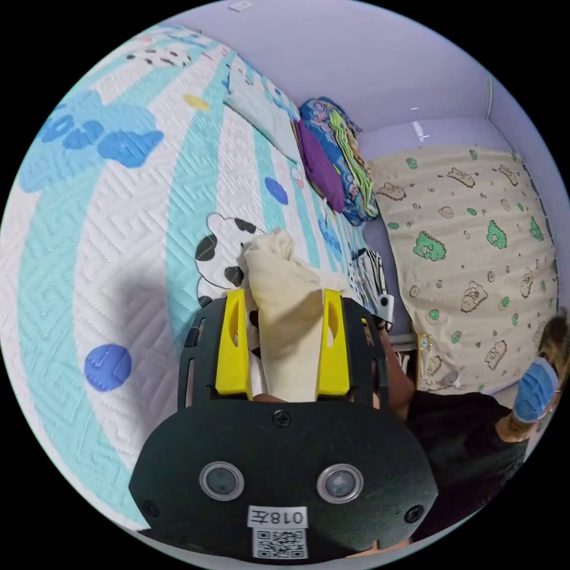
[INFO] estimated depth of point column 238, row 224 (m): 0.208
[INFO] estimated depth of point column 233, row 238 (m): 0.196
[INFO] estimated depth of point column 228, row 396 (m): 0.060
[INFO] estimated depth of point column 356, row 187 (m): 0.756
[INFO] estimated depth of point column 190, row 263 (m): 0.141
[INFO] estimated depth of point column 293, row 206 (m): 0.361
